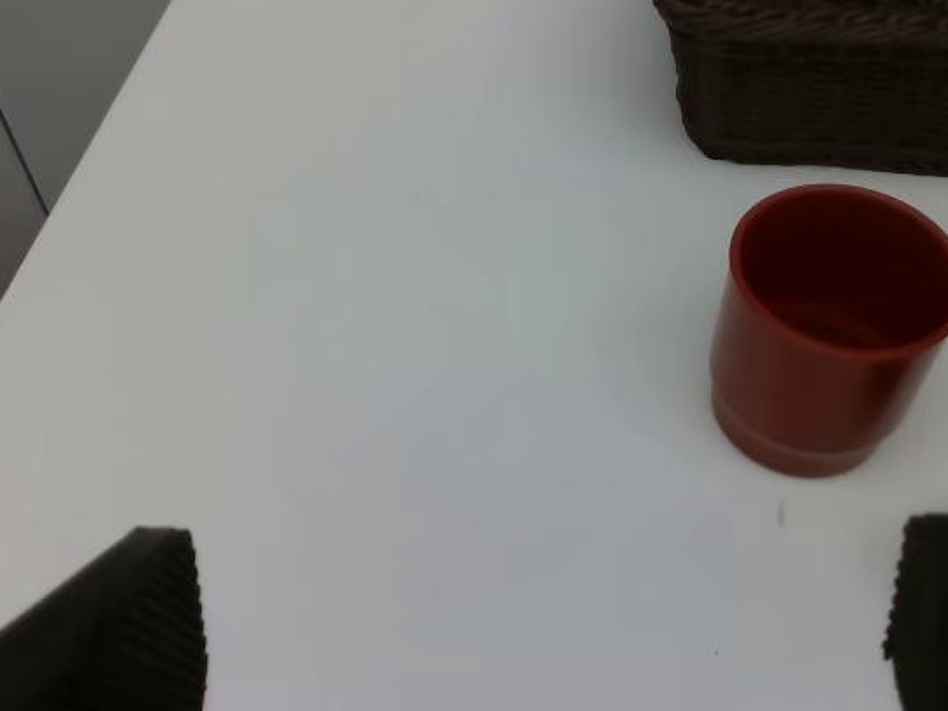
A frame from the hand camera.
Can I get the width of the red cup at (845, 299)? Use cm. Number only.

7.3

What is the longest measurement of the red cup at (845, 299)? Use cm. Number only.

10.9

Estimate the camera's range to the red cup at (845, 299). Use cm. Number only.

42.7

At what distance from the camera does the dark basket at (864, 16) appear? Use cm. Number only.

43.4

